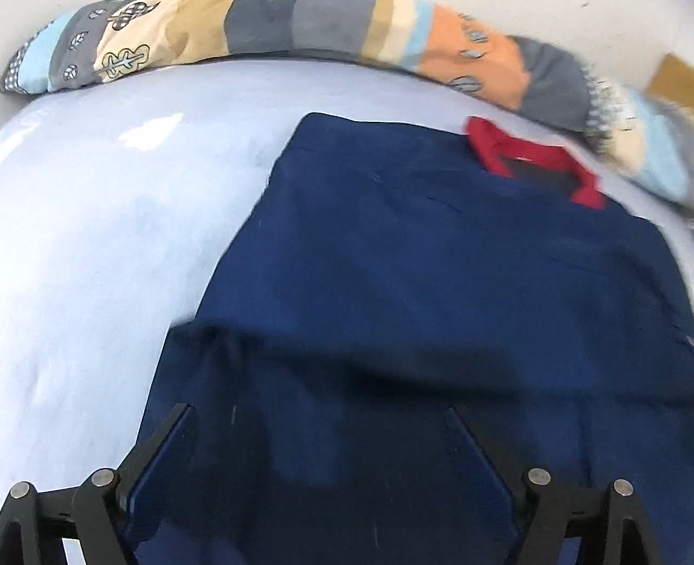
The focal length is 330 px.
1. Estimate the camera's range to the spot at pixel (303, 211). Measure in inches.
6.4 inches
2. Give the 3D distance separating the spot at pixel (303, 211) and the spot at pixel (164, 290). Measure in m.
0.080 metres
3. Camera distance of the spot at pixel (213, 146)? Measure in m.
0.227 metres
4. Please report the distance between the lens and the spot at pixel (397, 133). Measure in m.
0.229 metres
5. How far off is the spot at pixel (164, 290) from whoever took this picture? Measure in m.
0.143 metres
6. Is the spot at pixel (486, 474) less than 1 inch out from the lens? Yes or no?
no
